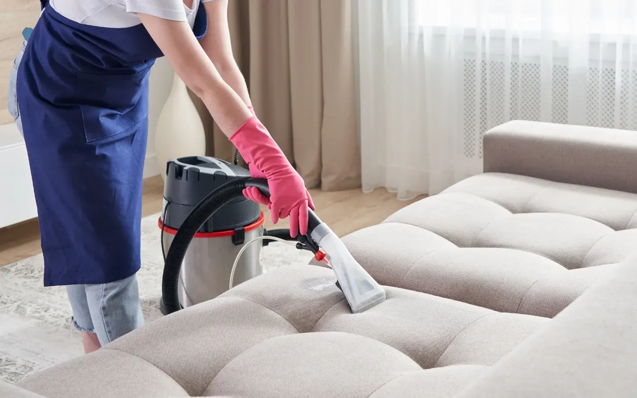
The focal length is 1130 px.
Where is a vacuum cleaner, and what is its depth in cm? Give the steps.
Location: (231, 234)
Edge pixels: (162, 213), (384, 289)
Span in the image = sqrt((384 - 162)^2 + (289 - 213)^2) = 235 px
Actual span ≈ 85.2 cm
Depth = focal length * actual span / span in the image = 1130 * 85.2 / 235 = 409.7 cm
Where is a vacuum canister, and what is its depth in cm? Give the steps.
Location: (215, 230)
Edge pixels: (197, 156), (222, 292)
Span in the image = sqrt((222 - 197)^2 + (292 - 156)^2) = 138 px
Actual span ≈ 51.1 cm
Depth = focal length * actual span / span in the image = 1130 * 51.1 / 138 = 418.4 cm
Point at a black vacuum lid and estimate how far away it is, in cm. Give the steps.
Location: (198, 186)
Edge pixels: (166, 175), (258, 216)
Span in the image = sqrt((258 - 166)^2 + (216 - 175)^2) = 101 px
Actual span ≈ 36.6 cm
Depth = focal length * actual span / span in the image = 1130 * 36.6 / 101 = 409.5 cm
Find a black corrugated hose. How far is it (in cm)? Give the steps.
Location: (197, 224)
Edge pixels: (161, 286), (267, 181)
Span in the image = sqrt((267 - 161)^2 + (286 - 181)^2) = 149 px
Actual span ≈ 48.2 cm
Depth = focal length * actual span / span in the image = 1130 * 48.2 / 149 = 365.5 cm
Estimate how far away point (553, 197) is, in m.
3.98
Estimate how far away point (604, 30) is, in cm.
513.4
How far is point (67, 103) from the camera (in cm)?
336.0
